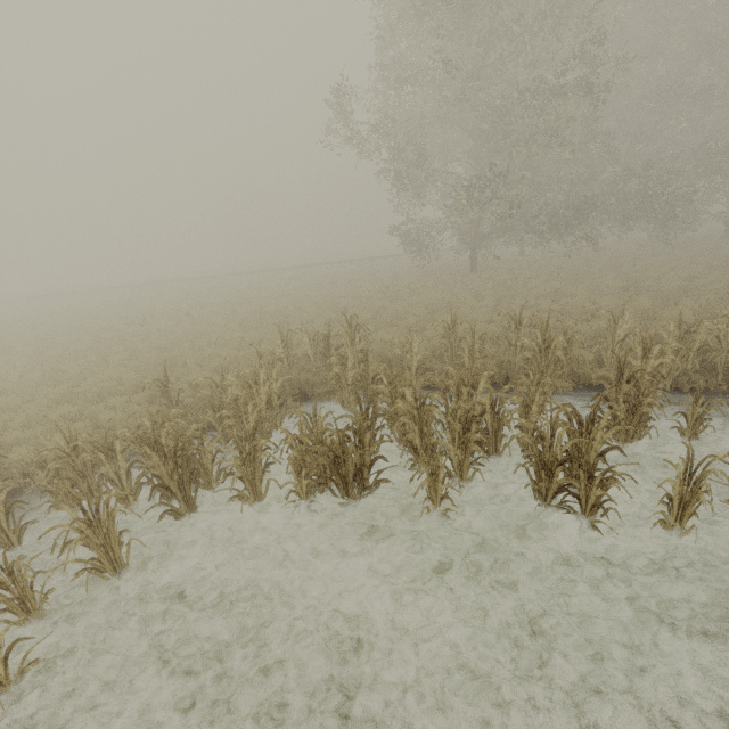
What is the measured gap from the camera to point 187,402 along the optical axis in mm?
8969

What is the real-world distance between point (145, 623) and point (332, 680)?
251cm

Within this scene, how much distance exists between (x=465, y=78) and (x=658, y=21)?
11.0 m

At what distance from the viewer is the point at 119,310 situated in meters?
23.8

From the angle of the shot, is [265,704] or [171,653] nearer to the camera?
[265,704]

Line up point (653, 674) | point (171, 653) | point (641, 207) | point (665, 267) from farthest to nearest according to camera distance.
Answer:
point (641, 207) → point (665, 267) → point (171, 653) → point (653, 674)

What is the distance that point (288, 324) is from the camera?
15391mm

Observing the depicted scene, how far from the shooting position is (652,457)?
618cm

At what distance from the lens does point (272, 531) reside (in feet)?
19.0

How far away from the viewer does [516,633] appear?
4117 millimetres

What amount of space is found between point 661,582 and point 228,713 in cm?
508

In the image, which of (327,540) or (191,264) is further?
(191,264)

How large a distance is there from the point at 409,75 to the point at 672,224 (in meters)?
19.0

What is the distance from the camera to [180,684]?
398 centimetres

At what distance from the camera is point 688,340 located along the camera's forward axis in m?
7.16

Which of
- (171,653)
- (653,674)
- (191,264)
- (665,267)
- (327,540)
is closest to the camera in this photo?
(653,674)

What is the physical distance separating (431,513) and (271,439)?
13.2ft

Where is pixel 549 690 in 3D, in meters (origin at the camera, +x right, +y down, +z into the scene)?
(1.83, 3.23, 3.61)

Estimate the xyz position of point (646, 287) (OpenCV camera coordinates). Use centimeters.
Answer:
(1102, -300, 1424)

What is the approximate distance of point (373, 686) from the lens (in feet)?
12.5

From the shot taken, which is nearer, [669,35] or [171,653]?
[171,653]
